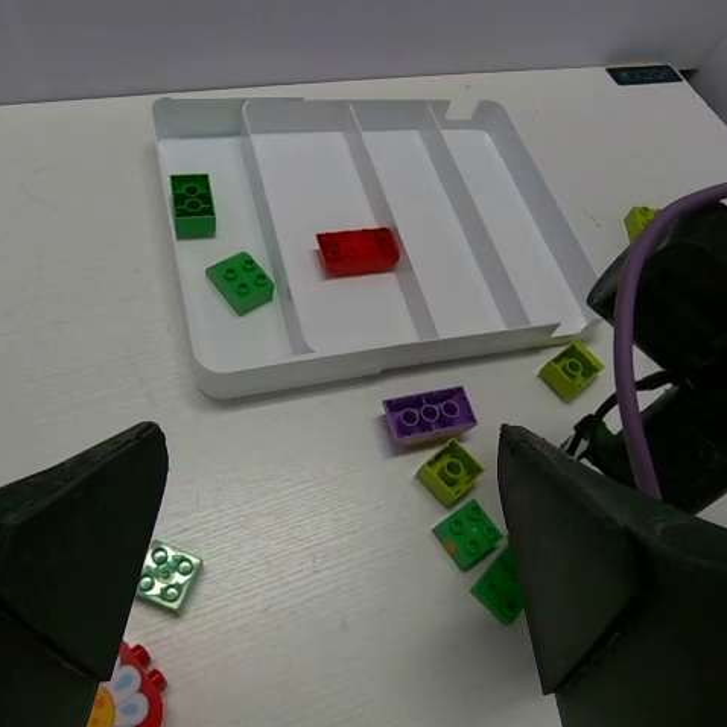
If I'm looking into the lens and want the green brick at pixel (469, 536) moved next to the green square at pixel (171, 571), do I move it to my left or right?
Answer:
right
Which direction, left or right, is a sideways-moving arm going if it passes over the green brick at pixel (469, 536) before the green square at pixel (171, 571)?
Answer:
left
